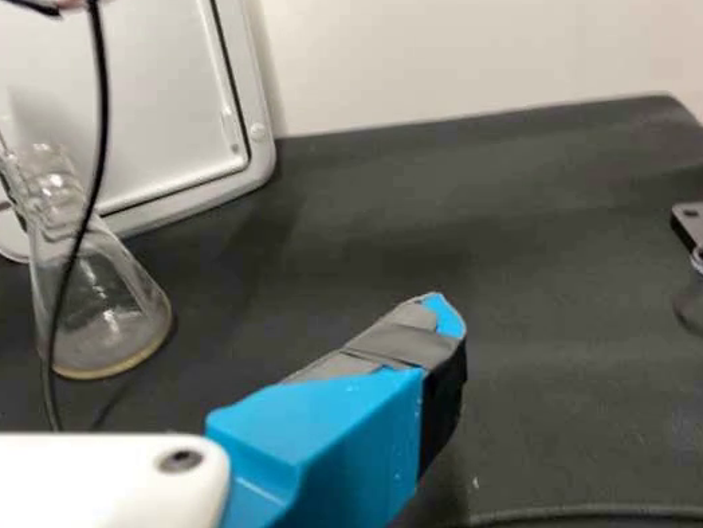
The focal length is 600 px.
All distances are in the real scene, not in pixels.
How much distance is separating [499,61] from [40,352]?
1.710ft

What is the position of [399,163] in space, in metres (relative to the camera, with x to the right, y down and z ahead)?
(0.047, -0.099, 0.589)

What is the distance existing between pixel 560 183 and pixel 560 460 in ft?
0.952

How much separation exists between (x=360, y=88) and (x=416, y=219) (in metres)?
0.255

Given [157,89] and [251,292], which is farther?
[157,89]

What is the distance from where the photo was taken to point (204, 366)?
35.2 centimetres

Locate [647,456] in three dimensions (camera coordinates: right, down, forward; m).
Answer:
(0.122, 0.079, 0.254)

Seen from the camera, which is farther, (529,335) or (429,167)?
(429,167)

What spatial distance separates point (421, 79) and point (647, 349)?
43.4cm

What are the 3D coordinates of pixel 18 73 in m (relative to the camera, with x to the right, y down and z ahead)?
(-0.252, -0.144, 0.456)

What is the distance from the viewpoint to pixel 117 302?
0.351 meters

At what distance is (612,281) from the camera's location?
36.5 centimetres

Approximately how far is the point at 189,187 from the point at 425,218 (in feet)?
0.731

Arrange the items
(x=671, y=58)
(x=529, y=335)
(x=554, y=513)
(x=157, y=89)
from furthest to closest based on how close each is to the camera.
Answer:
1. (x=671, y=58)
2. (x=157, y=89)
3. (x=529, y=335)
4. (x=554, y=513)

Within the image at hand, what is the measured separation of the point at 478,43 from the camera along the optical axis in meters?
0.637

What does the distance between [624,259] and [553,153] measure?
19.5 cm

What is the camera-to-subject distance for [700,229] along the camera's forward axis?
386 millimetres

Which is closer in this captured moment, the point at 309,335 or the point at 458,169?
the point at 309,335

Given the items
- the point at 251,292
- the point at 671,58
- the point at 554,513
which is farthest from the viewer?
the point at 671,58

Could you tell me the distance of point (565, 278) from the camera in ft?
1.230

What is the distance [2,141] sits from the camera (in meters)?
0.463

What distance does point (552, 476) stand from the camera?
25.2cm

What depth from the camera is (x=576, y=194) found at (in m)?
0.472
